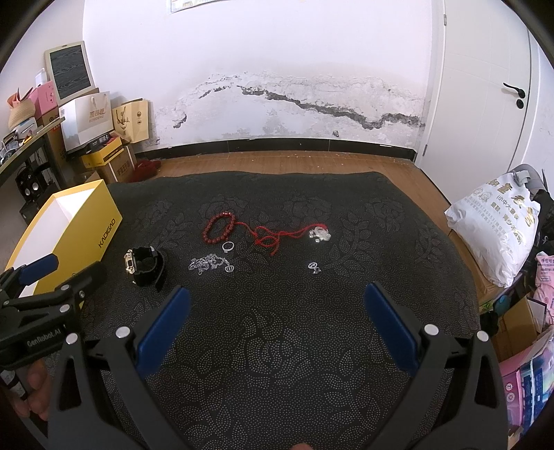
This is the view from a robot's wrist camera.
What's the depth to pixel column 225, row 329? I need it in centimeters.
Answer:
24.1 centimeters
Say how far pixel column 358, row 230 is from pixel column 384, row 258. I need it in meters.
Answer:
0.072 meters
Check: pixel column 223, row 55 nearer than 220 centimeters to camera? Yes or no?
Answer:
yes
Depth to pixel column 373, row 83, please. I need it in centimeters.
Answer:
120.0 centimeters
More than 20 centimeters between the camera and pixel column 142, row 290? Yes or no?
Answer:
yes
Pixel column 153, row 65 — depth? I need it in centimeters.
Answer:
104.5 centimeters
